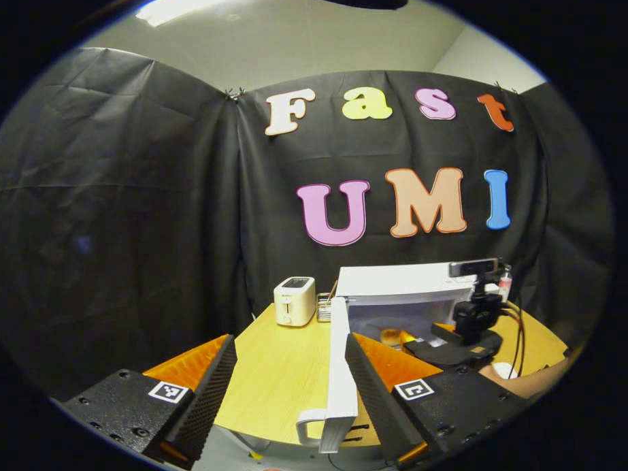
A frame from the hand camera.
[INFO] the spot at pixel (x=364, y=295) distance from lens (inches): 16.3
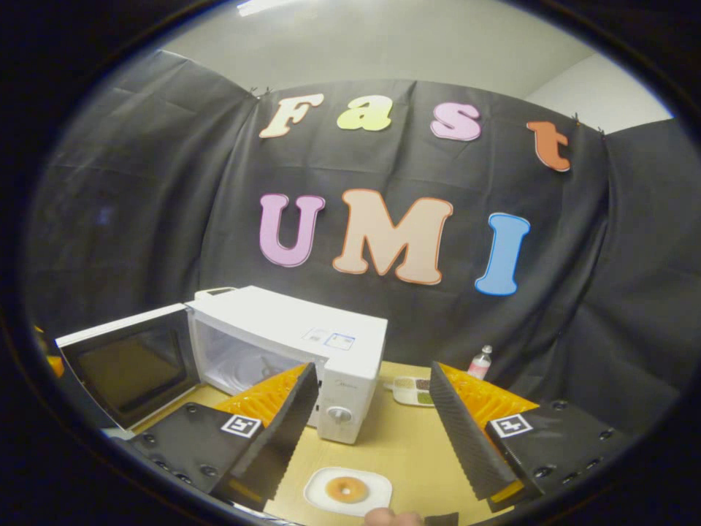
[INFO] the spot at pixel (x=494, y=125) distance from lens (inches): 25.8
